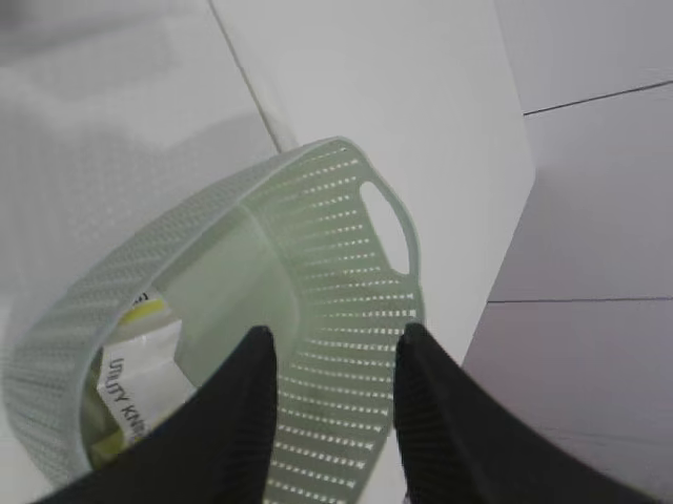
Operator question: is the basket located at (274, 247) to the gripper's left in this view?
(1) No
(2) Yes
2
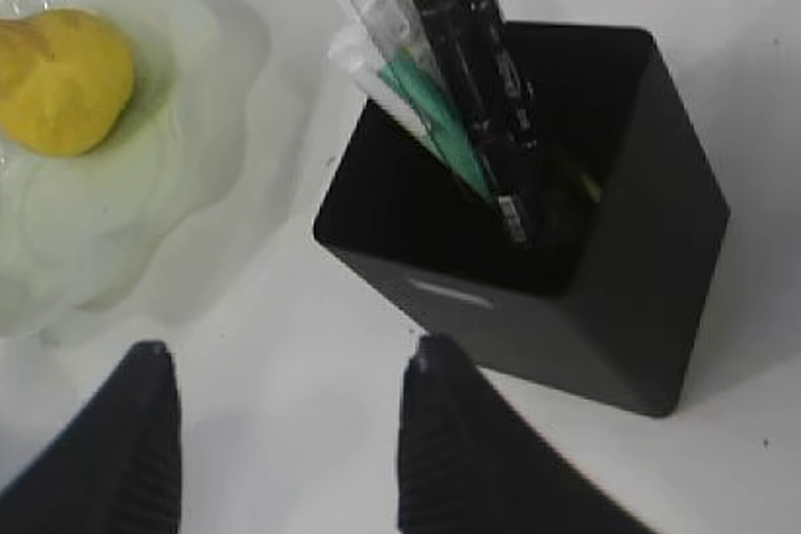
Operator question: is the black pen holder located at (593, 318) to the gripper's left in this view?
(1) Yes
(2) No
2
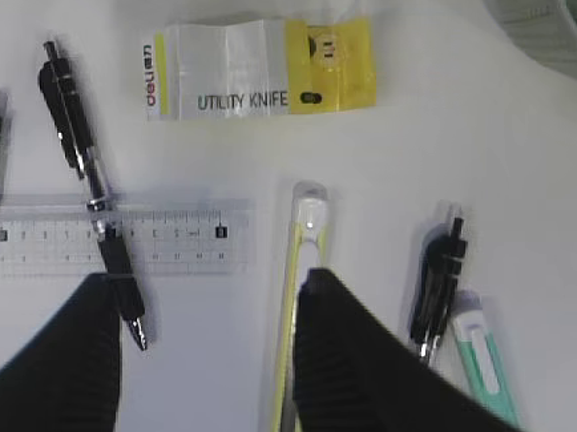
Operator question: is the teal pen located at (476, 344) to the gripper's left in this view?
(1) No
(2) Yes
1
